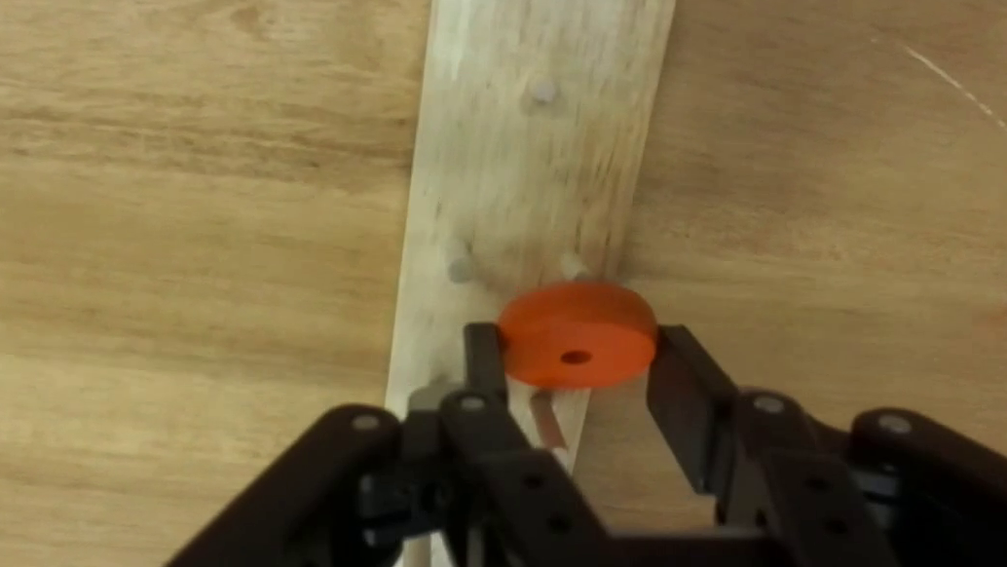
- the disk @ x=577, y=319, width
Use millimeters. Tell me briefly.
- To grasp the disk @ x=577, y=319, the gripper must open about 34 mm.
- Measure how far the lone peg @ x=540, y=91 and the disk @ x=577, y=319 are from each other. Use millimeters. Tell me briefly.
- Straight-line distance, the lone peg @ x=540, y=91 to the disk @ x=577, y=319: 59 mm.
